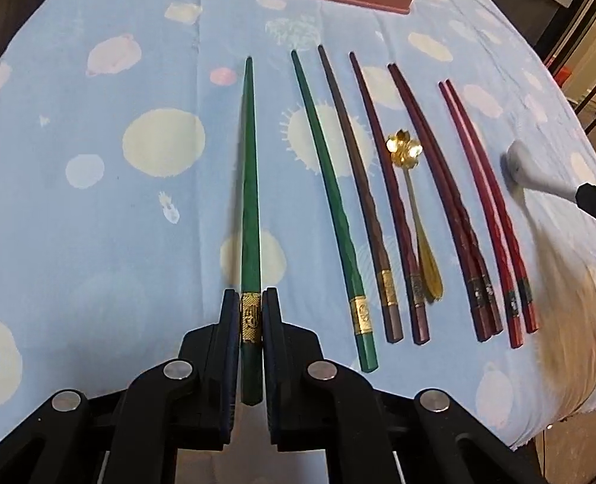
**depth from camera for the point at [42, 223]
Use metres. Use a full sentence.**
Measured from the camera, the point at [42, 223] is 0.160m away.

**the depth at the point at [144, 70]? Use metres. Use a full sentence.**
The point at [144, 70] sits 0.222m from the camera.

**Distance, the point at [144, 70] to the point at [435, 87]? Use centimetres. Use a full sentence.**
In the real scene, the point at [144, 70] and the point at [435, 87] are separated by 25.1cm, point to point.

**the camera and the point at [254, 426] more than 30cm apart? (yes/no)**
no

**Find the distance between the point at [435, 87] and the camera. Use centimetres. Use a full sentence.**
The z-distance from the camera to the point at [435, 87] is 29.8cm.

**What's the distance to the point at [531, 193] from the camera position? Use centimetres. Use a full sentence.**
The point at [531, 193] lies at roughly 27.5cm from the camera.

